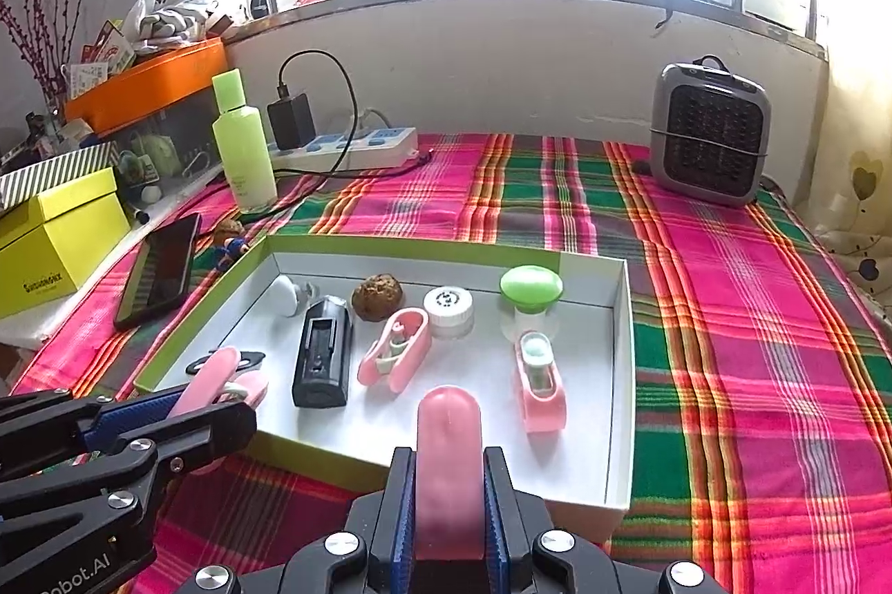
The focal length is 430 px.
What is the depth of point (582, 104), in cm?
50.1
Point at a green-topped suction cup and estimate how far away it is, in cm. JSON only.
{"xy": [530, 290], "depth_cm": 21.1}
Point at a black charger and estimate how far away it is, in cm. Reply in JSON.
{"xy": [323, 352], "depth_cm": 21.0}
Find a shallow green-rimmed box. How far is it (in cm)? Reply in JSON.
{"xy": [627, 389], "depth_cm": 16.6}
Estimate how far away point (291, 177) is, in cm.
45.4
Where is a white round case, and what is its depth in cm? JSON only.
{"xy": [449, 306], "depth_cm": 22.7}
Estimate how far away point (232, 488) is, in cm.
18.2
